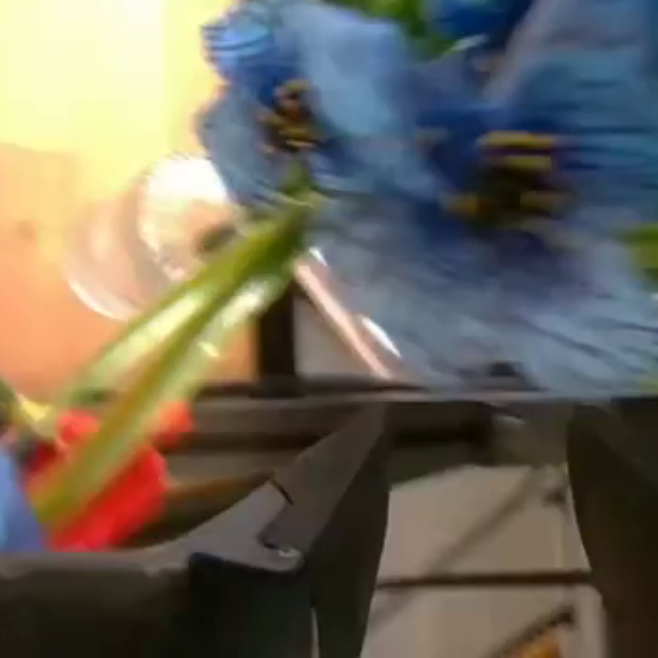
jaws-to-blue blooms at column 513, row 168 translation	Right by 0.01 m, then up by 0.05 m, then forward by 0.00 m
